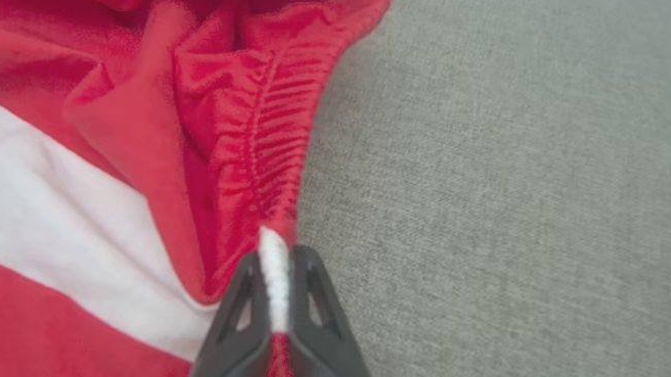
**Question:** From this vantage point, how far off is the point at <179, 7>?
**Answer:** The camera is 13.5 cm from the point at <179, 7>.

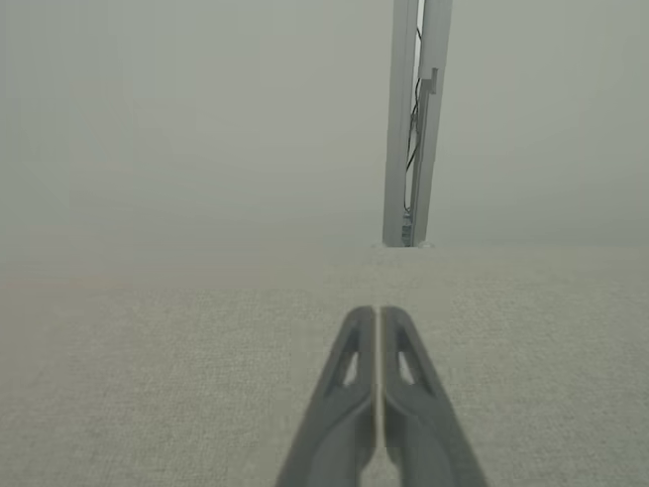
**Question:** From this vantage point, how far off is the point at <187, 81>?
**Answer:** The camera is 70.8 cm from the point at <187, 81>.

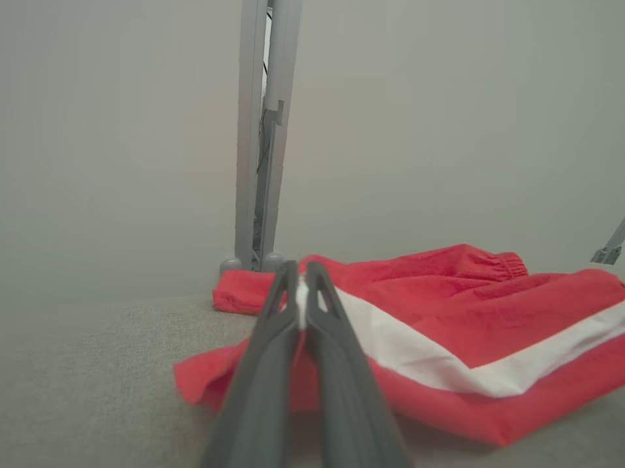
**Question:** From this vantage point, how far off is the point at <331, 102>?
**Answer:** The camera is 51.0 cm from the point at <331, 102>.

